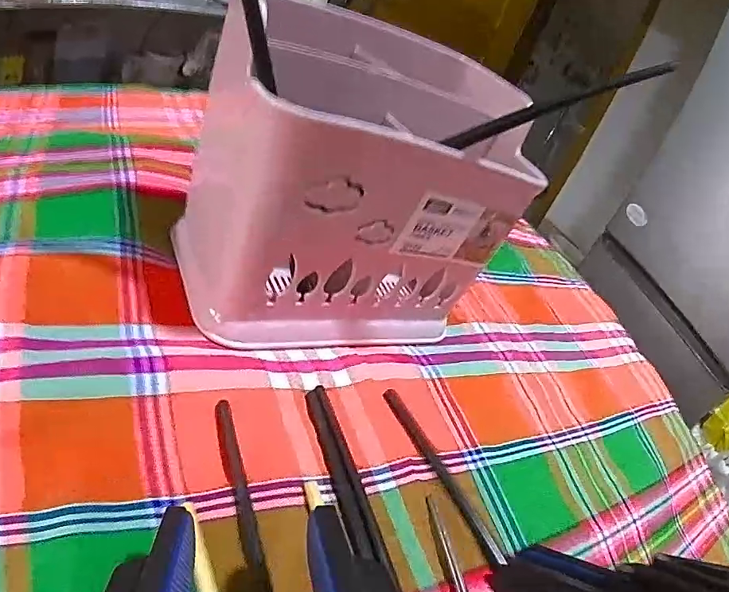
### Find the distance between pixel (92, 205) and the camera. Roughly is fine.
23 cm

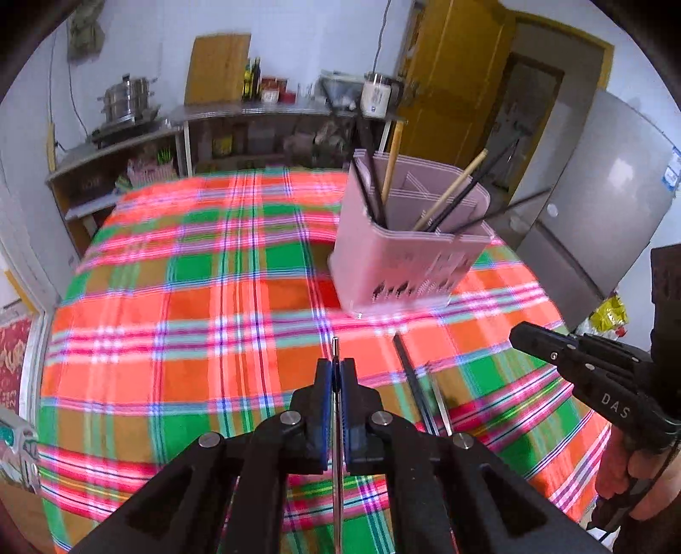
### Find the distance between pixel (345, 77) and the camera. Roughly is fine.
103 cm

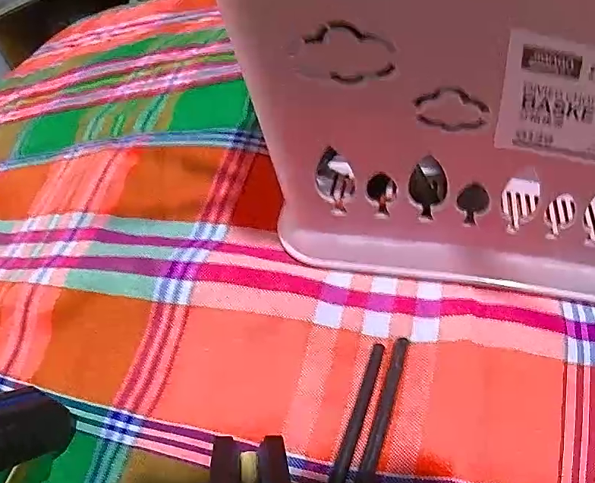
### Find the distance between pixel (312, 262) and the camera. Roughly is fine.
16 cm

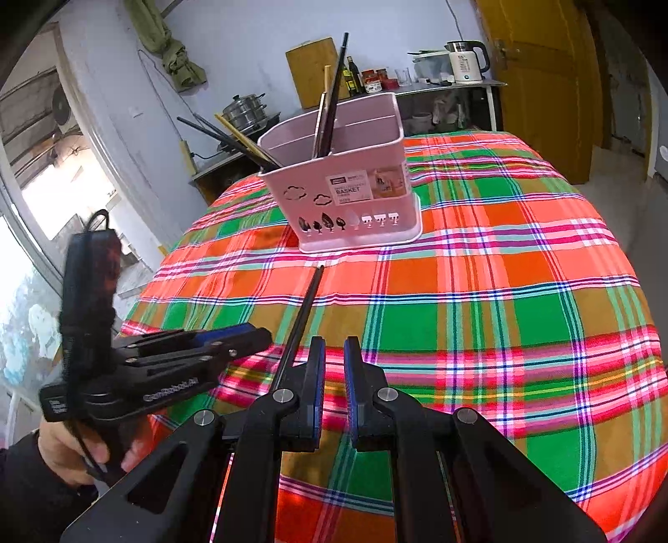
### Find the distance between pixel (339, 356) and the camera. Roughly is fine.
20 cm

